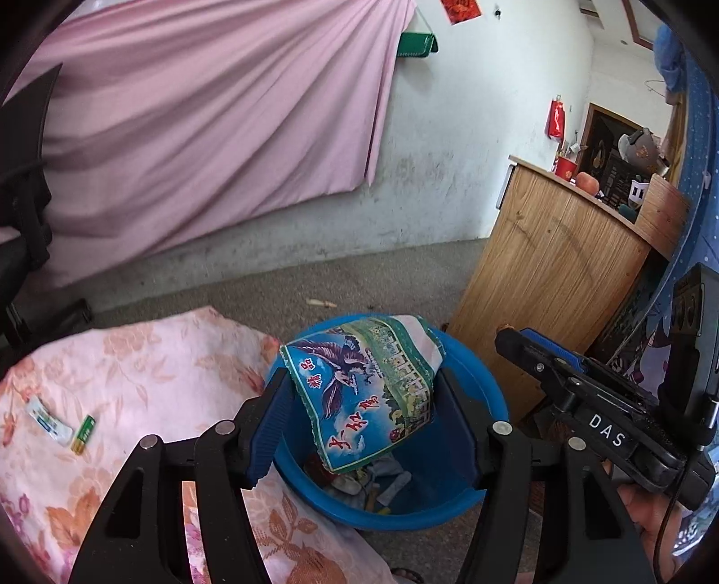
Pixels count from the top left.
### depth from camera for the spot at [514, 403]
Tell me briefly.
The depth of the spot at [514, 403] is 70.0 centimeters.

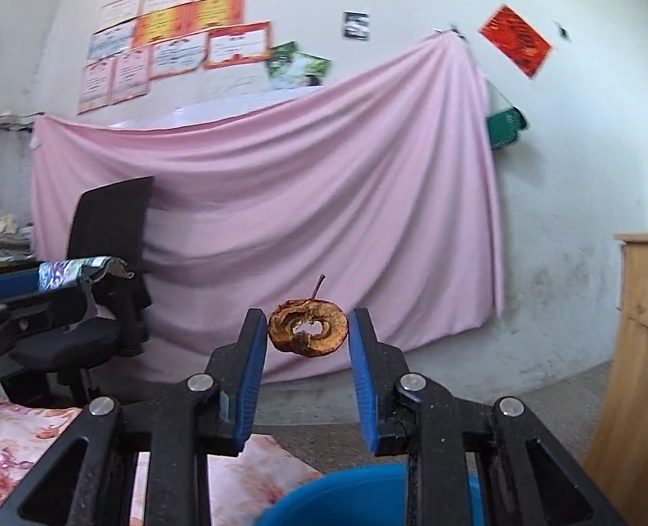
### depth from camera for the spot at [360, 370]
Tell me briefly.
The depth of the spot at [360, 370] is 9.8 centimeters.

